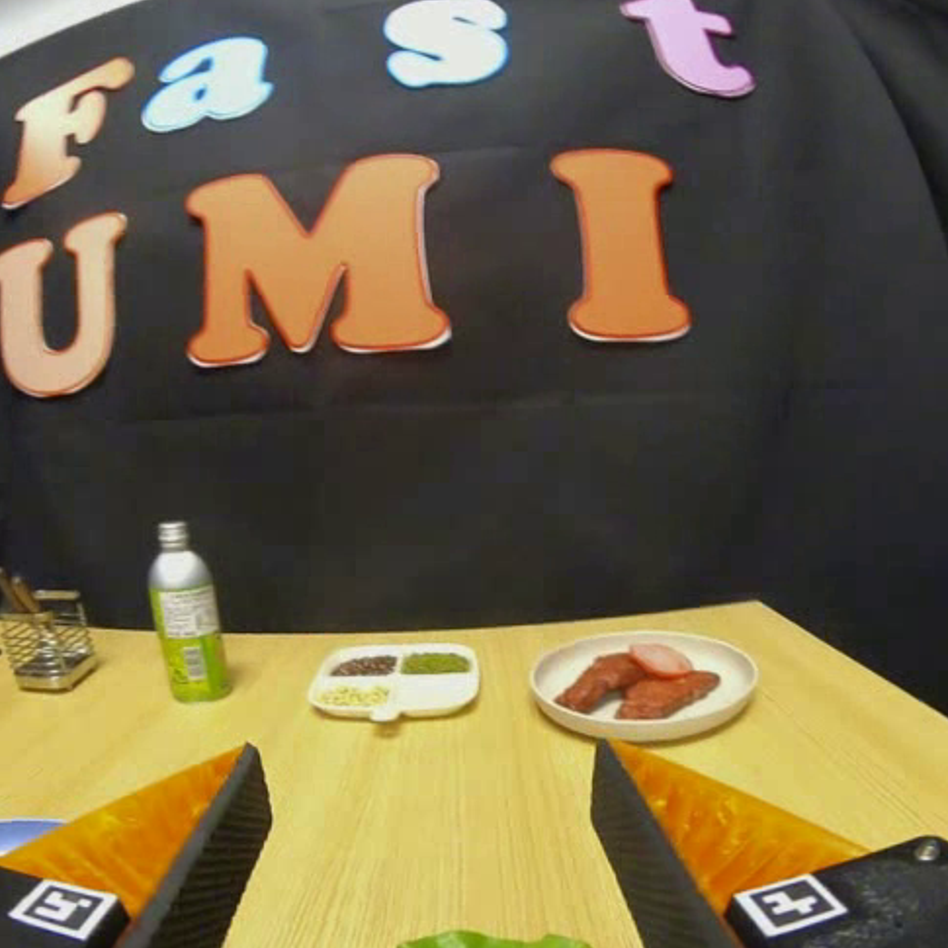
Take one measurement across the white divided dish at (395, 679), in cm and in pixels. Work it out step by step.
True span ≈ 16.9 cm
Edges: (309, 686), (479, 680)
Span in pixels = √((479 − 309)² + (686 − 680)²) = 170 px
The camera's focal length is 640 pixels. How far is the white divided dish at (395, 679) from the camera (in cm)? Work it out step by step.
Distance = focal length × true span ÷ span in pixels = 640 × 16.9 ÷ 170 = 63.6 cm
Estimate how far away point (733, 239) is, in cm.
73.3
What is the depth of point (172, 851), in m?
0.09
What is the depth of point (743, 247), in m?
0.73
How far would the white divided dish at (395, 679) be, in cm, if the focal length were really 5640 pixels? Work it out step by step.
Distance = focal length × true span ÷ span in pixels = 5640 × 16.9 ÷ 170 = 560.7 cm
